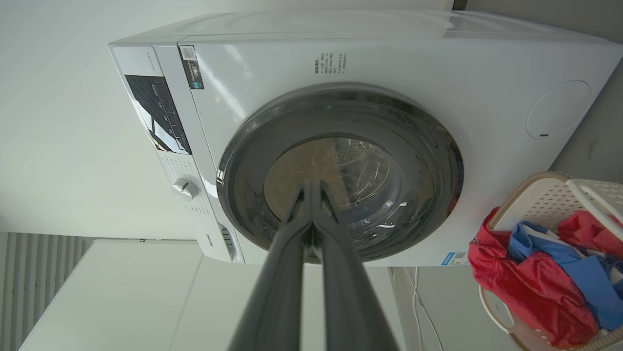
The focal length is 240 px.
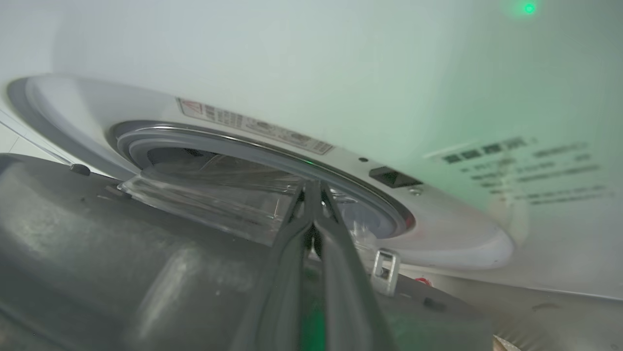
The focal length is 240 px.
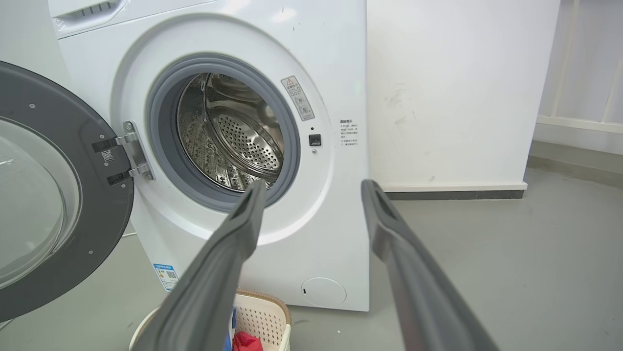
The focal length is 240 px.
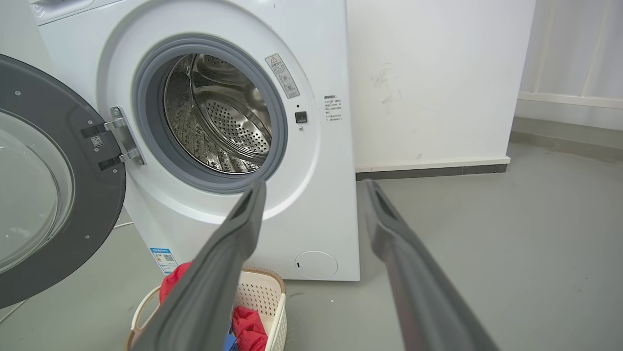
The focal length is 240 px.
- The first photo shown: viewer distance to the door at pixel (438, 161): 42.5 cm
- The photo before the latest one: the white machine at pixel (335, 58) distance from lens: 37.8 cm
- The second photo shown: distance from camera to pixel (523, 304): 42.7 cm
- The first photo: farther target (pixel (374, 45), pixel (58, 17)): pixel (58, 17)
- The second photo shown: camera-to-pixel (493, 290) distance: 46.6 cm
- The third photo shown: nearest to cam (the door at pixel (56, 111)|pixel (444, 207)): the door at pixel (56, 111)
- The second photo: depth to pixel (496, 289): 46.1 cm
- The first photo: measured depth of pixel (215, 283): 144.7 cm
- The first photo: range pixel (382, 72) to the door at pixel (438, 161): 18.4 cm
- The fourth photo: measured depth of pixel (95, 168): 49.2 cm
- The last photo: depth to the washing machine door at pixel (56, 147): 43.7 cm
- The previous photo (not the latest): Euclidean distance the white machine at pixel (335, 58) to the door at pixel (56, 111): 50.6 cm
